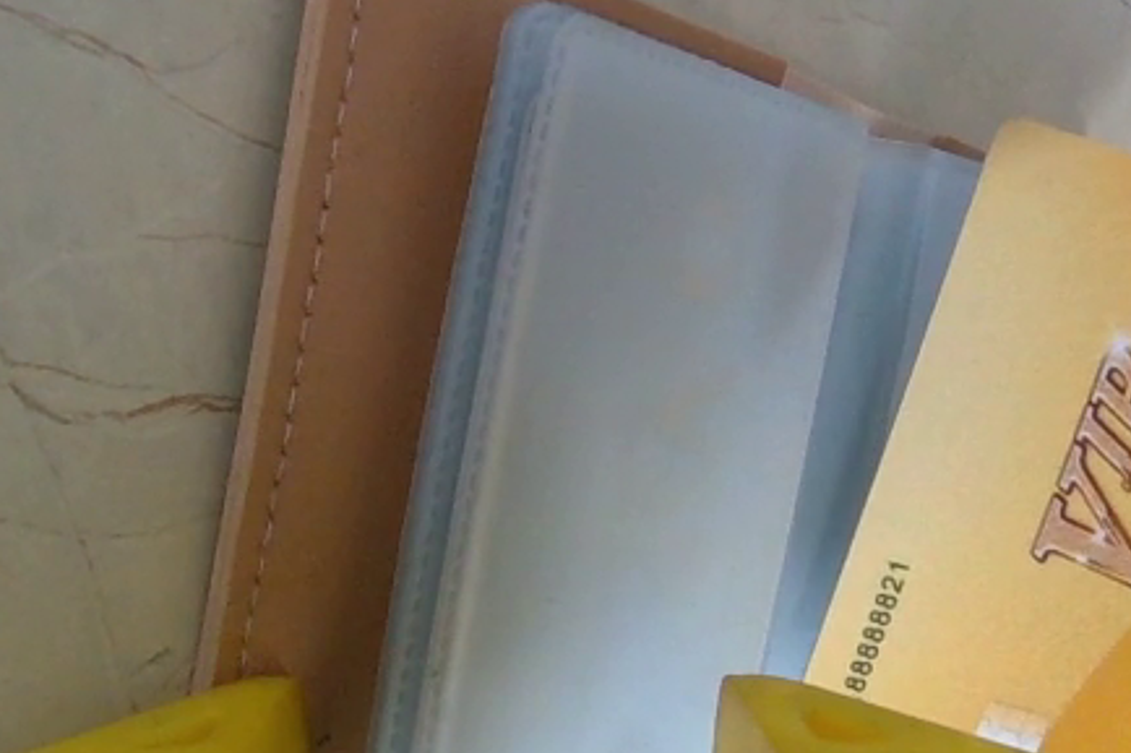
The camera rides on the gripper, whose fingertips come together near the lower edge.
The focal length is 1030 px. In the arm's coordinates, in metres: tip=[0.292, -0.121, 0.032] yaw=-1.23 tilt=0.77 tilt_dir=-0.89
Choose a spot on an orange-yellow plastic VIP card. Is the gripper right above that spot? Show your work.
Orange-yellow plastic VIP card: at (1124, 418)
Going straight down, the gripper lands at: (474, 711)
Error right in the picture ≈ 0.079 m
Error up in the picture ≈ 0.019 m
Picture right, in the arm's axes = (cos(yaw), sin(yaw)) = (cos(-1.23), sin(-1.23)) = (0.334, -0.942)
Picture up, in the arm's axes = (-sin(yaw), cos(yaw)) = (0.942, 0.334)
Move = error right × picture right + error up × picture up = 0.079 × (0.334, -0.942) + 0.019 × (0.942, 0.334) = (0.044, -0.068) m
Target = tip + move = (0.292, -0.121) + (0.044, -0.068) = (0.336, -0.189) m
Length of the move = √(0.044² + (-0.068)²) = 0.081 m
Lined up (within 0.02 m)? 0.081 ≥ 0.02, so no
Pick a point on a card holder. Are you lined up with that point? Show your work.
Card holder: at (655, 238)
Going straight down, the gripper lands at: (474, 711)
Error right in the picture ≈ 0.020 m
Error up in the picture ≈ 0.043 m
Picture right, in the arm's axes = (cos(yaw), sin(yaw)) = (cos(-1.23), sin(-1.23)) = (0.334, -0.942)
Picture up, in the arm's axes = (-sin(yaw), cos(yaw)) = (0.942, 0.334)
Move = error right × picture right + error up × picture up = 0.020 × (0.334, -0.942) + 0.043 × (0.942, 0.334) = (0.047, -0.004) m
Target = tip + move = (0.292, -0.121) + (0.047, -0.004) = (0.339, -0.125) m
Length of the move = √(0.047² + (-0.004)²) = 0.047 m
Lined up (within 0.02 m)? 0.047 ≥ 0.02, so no
